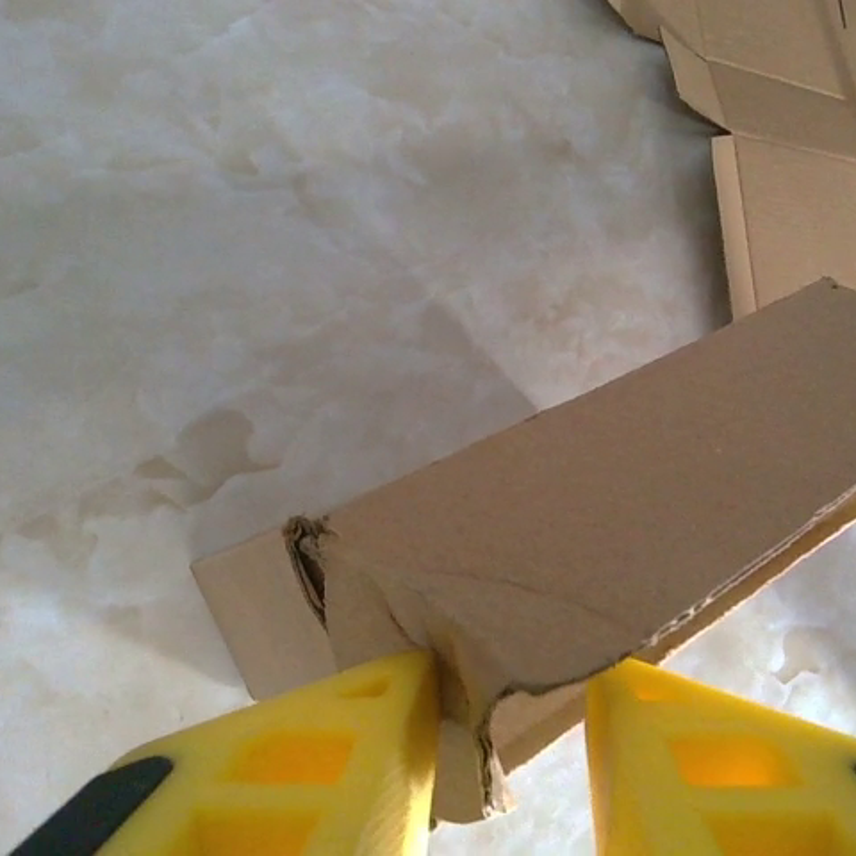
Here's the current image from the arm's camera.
The brown cardboard box at x=578, y=543 within 0.01 m of the fingers' ends?
Answer: no
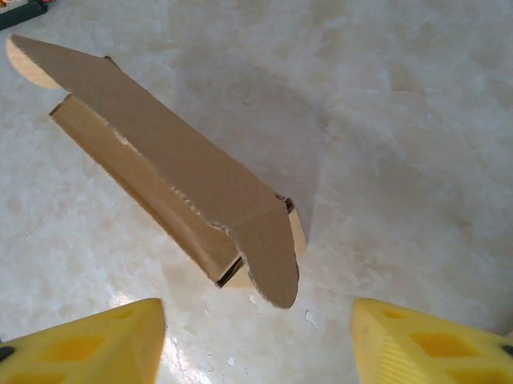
The cardboard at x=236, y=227 within 0.05 m of the fingers' ends?
Answer: yes
